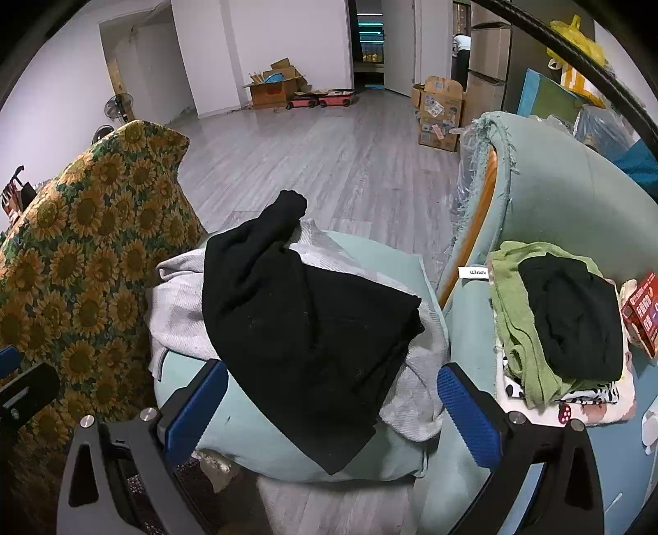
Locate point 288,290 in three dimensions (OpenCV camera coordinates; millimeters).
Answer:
(-50, 2, 297)

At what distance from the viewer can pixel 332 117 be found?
1.960m

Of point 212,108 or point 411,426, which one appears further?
point 212,108

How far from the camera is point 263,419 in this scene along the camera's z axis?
0.287 meters

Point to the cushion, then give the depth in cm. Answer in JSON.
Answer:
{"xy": [263, 445], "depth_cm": 28.8}

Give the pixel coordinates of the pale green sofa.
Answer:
(576, 206)

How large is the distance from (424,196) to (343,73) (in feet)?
7.941

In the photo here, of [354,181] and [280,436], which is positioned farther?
[354,181]

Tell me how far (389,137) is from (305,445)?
1.900 m

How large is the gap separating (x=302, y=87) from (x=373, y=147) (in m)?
1.876

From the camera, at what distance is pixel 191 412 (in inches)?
2.84

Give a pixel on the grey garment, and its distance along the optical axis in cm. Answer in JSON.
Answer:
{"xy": [411, 395], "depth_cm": 29.6}

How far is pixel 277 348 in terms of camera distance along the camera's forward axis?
10.33 inches

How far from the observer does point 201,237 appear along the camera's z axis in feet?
2.025

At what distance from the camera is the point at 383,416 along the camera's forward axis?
0.287 m

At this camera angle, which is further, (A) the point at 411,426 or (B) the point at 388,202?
(B) the point at 388,202

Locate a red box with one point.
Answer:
(644, 313)

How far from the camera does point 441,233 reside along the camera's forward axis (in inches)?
37.56

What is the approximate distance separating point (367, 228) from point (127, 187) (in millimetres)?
855

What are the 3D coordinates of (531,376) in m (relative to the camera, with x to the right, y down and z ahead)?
(0.221, 0.097, 0.198)

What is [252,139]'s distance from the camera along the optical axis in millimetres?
1778
